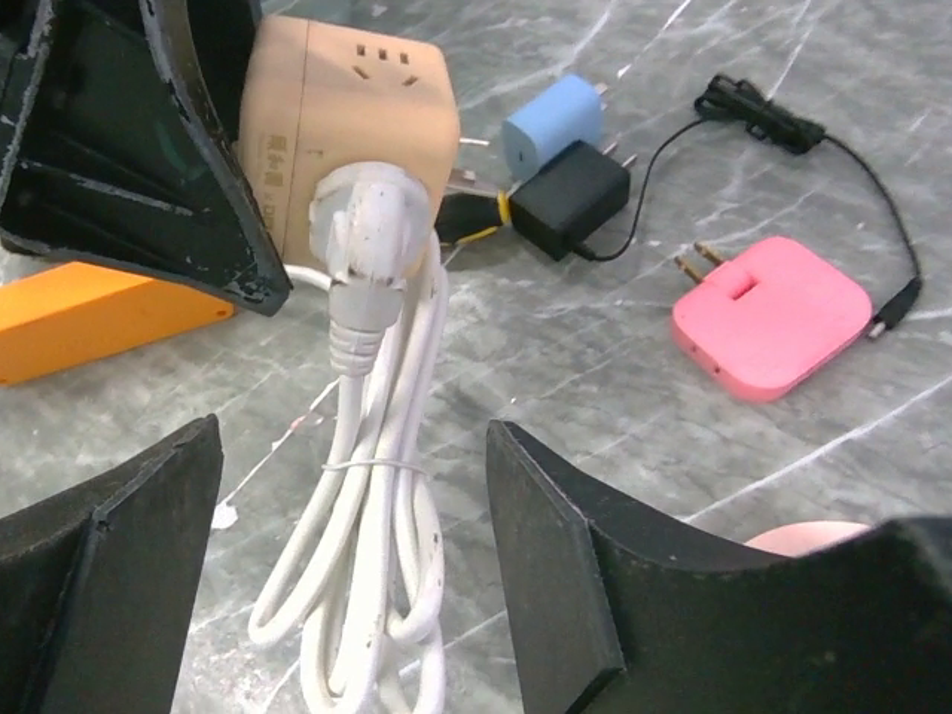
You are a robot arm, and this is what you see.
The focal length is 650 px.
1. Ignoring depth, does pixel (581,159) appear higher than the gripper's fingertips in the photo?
yes
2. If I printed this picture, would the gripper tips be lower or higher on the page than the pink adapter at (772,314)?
lower
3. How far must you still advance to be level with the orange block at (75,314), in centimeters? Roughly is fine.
15 cm
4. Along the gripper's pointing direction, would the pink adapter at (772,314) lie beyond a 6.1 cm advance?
yes
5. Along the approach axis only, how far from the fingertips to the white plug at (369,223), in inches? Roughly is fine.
2 in
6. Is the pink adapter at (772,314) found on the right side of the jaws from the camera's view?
yes
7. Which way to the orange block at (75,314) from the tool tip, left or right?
left
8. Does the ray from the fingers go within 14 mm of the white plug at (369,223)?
no
